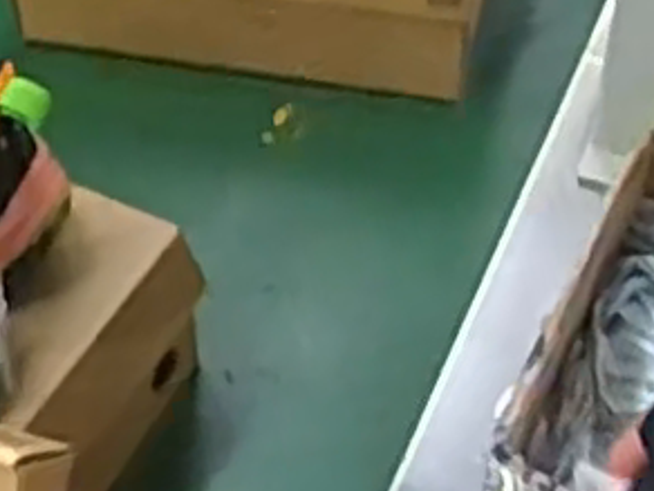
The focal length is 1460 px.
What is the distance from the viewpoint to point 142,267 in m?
0.707

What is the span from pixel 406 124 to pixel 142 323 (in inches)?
11.60

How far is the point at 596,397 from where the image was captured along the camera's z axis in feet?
2.378

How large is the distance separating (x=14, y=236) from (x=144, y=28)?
31.4cm

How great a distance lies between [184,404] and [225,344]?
0.142 feet

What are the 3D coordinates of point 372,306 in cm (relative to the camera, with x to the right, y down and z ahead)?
(2.6, 3.4, 82.9)

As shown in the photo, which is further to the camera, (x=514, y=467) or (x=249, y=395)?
(x=249, y=395)

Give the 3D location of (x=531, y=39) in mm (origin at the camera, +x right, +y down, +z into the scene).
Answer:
(139, -139, 979)

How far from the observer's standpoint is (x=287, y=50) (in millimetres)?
924

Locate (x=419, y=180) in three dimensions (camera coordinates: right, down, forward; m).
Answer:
(0.057, -0.040, 0.898)

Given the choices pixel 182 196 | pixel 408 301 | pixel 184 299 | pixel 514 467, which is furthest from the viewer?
pixel 182 196

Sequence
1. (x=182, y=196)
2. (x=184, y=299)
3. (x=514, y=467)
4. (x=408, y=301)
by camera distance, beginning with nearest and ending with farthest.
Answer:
1. (x=514, y=467)
2. (x=184, y=299)
3. (x=408, y=301)
4. (x=182, y=196)

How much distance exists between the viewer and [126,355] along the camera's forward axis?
698 mm

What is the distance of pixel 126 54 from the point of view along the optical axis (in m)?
0.959

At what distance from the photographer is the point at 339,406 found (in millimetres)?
782

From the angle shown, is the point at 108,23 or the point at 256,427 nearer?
the point at 256,427

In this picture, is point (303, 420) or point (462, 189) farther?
point (462, 189)

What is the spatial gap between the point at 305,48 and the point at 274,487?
0.295 m

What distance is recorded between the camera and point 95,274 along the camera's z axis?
69.8 centimetres

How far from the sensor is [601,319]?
2.434 ft

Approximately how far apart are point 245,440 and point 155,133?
243 mm

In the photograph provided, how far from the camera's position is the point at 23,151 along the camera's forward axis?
0.660 meters

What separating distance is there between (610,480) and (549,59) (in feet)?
1.217
